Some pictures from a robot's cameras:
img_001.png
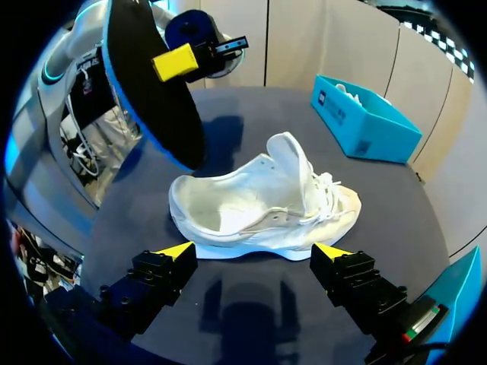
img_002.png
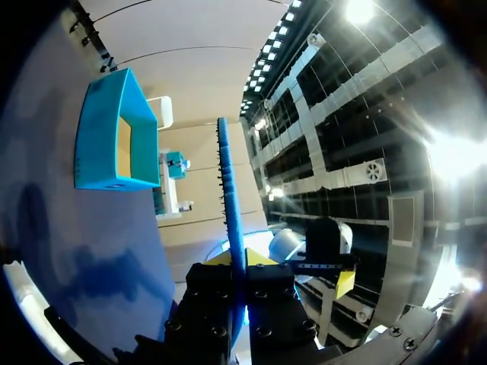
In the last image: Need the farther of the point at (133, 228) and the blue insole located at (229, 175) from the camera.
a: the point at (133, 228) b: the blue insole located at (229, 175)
a
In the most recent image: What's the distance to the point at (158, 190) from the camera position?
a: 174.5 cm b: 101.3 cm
a
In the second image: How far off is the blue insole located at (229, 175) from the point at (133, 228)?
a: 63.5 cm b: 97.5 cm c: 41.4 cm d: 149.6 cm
a
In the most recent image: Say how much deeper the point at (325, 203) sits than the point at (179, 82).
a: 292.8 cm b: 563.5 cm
a
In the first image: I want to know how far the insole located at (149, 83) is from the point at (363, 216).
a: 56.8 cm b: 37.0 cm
b
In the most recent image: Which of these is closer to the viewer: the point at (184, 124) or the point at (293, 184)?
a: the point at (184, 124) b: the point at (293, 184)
a
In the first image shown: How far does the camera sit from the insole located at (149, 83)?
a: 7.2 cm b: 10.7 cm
a
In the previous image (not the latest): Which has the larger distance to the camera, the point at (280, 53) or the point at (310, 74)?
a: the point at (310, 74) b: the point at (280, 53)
a
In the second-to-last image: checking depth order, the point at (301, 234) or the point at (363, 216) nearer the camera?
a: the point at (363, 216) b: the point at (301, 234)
b
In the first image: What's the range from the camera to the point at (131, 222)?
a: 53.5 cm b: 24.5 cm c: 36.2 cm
b
